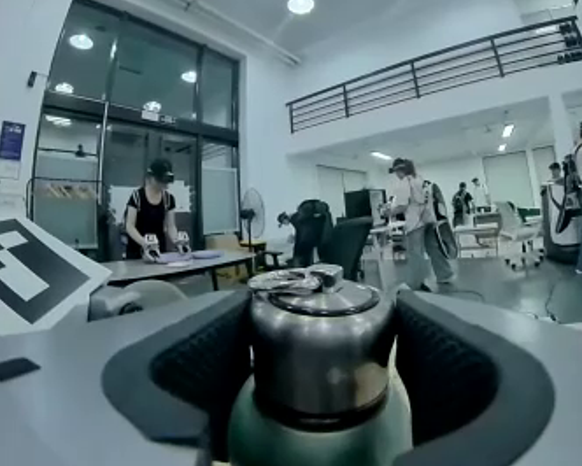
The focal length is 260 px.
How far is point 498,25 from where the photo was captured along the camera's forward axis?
2.736 meters

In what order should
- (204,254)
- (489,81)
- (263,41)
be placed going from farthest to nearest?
(263,41), (489,81), (204,254)

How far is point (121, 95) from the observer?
3.601 meters

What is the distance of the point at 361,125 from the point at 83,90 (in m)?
4.881

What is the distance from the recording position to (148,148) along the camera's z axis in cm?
393.1

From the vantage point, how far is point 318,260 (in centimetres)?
285.7

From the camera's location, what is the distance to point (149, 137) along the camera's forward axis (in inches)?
154.51

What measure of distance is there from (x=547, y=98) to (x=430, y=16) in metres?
2.739

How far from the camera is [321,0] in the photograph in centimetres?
392.0

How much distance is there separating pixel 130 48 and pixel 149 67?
489 millimetres

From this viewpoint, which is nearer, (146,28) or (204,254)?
(204,254)

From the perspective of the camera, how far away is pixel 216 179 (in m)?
4.989

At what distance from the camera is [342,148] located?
5412 mm

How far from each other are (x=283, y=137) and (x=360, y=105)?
6.500 ft

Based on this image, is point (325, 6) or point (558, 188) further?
point (325, 6)

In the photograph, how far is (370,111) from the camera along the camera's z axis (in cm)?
447.8

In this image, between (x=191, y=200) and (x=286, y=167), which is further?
(x=286, y=167)

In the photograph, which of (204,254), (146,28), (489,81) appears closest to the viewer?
(204,254)

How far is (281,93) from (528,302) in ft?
19.897

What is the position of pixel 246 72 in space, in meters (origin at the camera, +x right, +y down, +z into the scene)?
(-1.053, -3.362, 4.946)

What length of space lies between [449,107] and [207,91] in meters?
4.602

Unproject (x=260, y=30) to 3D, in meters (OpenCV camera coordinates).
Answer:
(-0.830, -4.463, 4.803)

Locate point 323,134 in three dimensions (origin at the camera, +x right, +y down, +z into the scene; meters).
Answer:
(0.668, -2.082, 5.273)
